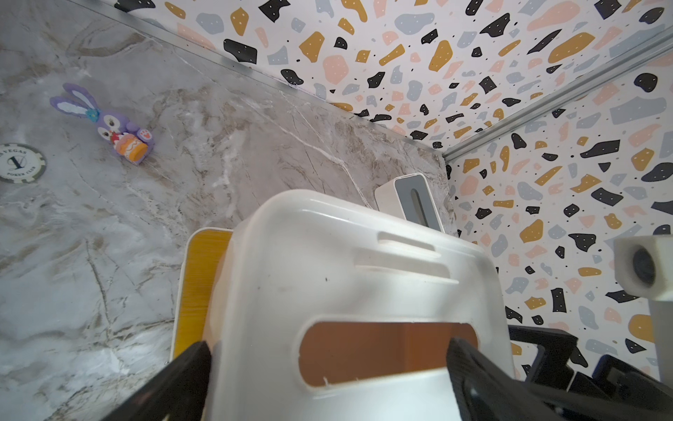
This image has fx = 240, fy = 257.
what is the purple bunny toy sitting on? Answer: it's on the grey marble-patterned surface.
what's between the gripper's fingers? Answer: a white plastic bin
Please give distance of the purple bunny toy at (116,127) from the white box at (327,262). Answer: 12.9 inches
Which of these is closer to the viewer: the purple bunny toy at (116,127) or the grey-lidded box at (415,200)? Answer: the purple bunny toy
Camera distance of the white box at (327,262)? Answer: 4.2 inches
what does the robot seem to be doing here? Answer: it seems to be picking up or moving a white plastic container.
